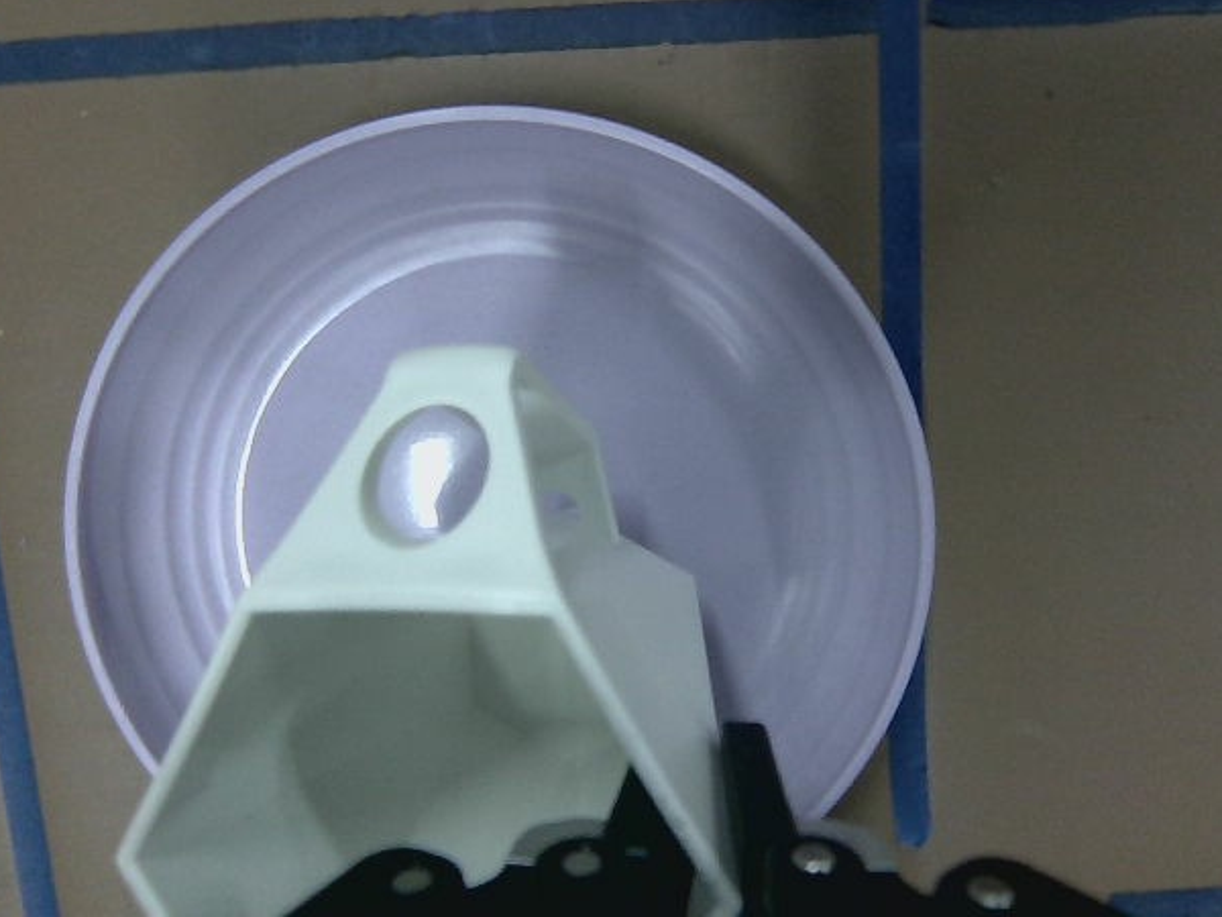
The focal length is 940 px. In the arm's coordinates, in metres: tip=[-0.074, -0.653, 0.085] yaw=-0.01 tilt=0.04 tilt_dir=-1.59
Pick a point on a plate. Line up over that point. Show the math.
Plate: at (736, 382)
Spot straight below the gripper: (679, 605)
Gap right in the picture ≈ 0.013 m
Gap up in the picture ≈ 0.058 m
Picture right, in the arm's axes = (cos(yaw), sin(yaw)) = (cos(-0.01), sin(-0.01)) = (1.000, -0.010)
Picture up, in the arm's axes = (-sin(yaw), cos(yaw)) = (0.010, 1.000)
Move = gap right · picture right + gap up · picture up = 0.013 · (1.000, -0.010) + 0.058 · (0.010, 1.000) = (0.014, 0.058) m
Target = tip + move = (-0.074, -0.653) + (0.014, 0.058) = (-0.060, -0.595) m
Length of the move = √(0.014² + 0.058²) = 0.060 m
Lined up to begin with (within 0.02 m)? 0.060 ≥ 0.02, so no
